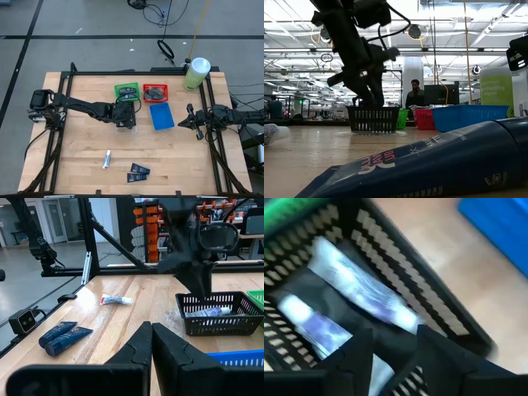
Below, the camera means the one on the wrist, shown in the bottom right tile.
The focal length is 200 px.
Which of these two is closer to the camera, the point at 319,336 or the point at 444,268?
the point at 319,336

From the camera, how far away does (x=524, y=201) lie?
16.5 cm

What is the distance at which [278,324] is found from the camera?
0.134m

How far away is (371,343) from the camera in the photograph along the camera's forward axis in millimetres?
83

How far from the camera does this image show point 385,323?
6.95 inches

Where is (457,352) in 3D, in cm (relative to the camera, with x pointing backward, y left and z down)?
(-7.5, -2.2, 2.0)

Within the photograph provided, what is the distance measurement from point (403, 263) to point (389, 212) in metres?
0.083

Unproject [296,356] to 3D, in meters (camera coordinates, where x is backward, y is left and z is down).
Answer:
(-0.125, 0.067, 0.041)

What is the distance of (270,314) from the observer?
13.5 cm

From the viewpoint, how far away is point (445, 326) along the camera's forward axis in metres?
0.154

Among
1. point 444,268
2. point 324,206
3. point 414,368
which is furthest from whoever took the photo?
point 444,268

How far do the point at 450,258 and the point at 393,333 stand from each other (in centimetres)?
9.8

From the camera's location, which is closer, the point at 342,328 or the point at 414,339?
the point at 342,328

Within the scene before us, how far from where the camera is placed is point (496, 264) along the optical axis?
0.729 feet

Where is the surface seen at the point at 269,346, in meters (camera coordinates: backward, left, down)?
(-0.107, 0.074, 0.029)

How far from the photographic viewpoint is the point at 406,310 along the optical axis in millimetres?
158

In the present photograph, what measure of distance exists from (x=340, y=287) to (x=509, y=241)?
0.168 m

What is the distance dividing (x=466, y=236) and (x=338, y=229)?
0.137m

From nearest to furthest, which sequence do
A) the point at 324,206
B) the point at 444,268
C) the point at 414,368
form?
1. the point at 324,206
2. the point at 414,368
3. the point at 444,268

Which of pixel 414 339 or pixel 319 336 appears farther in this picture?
pixel 414 339

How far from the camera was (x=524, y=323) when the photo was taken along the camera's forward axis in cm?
21.7

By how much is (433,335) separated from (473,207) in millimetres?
163

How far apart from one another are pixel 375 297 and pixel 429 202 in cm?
12.9
